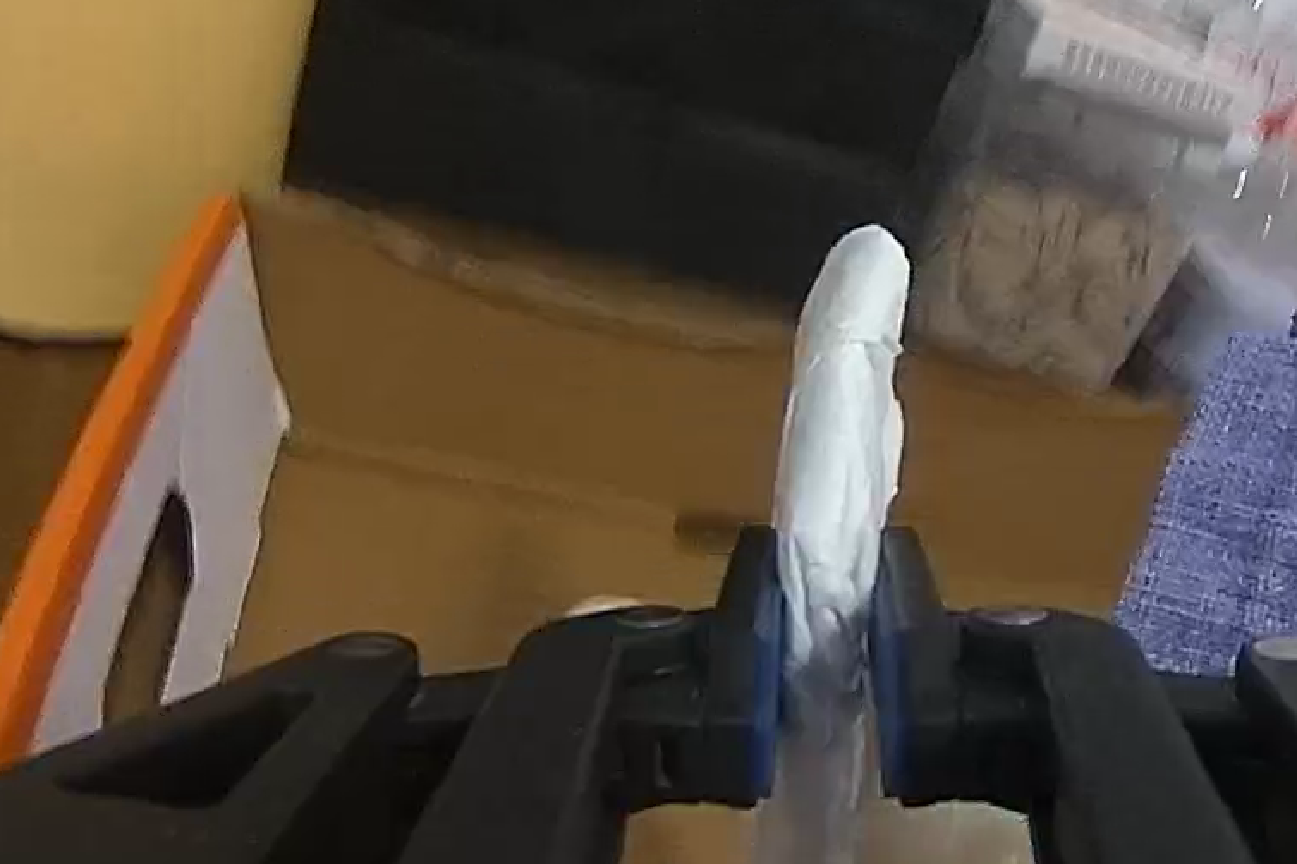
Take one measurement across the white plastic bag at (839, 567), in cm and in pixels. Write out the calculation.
Real size ≈ 1.1 cm
Edge pixels: (775, 563), (879, 571)
Size in the image = √((879 − 775)² + (571 − 563)²) = 104 px
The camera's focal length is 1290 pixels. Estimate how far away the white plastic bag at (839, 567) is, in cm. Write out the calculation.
Depth = focal length × real size ÷ size in the image = 1290 × 1.1 ÷ 104 = 13.6 cm
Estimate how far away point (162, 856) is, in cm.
6.1
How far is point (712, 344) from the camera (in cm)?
31.7
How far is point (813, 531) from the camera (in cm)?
12.7
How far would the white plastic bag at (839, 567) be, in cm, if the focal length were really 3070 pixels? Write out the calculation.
Depth = focal length × real size ÷ size in the image = 3070 × 1.1 ÷ 104 = 32.5 cm
